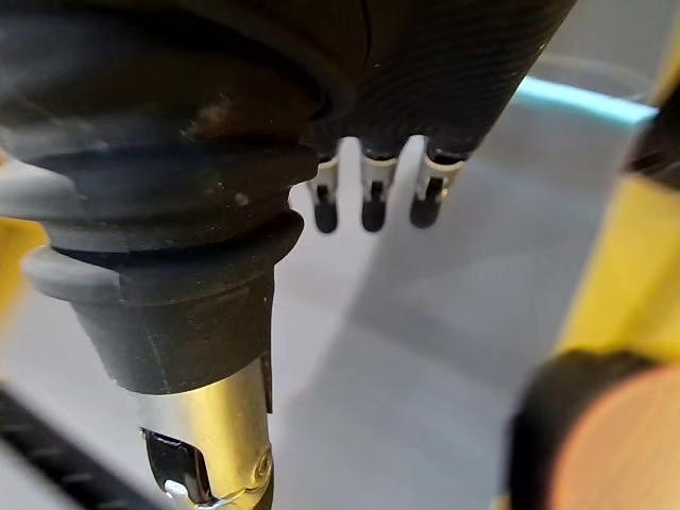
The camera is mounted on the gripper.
* **pixel <145, 415> camera range:** 0.08 metres
* **pixel <200, 425> range from camera:** 0.08 metres
* **Euclidean distance pixel <495, 20> to pixel <253, 435>:** 0.11 metres
